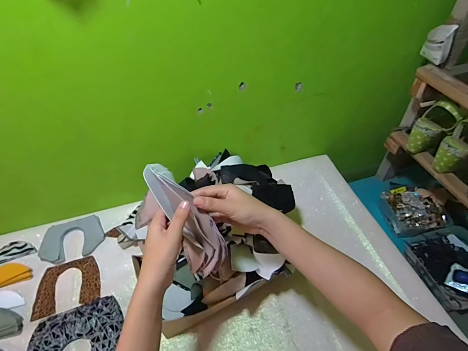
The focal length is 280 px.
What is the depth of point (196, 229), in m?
0.388
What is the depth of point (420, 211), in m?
0.838
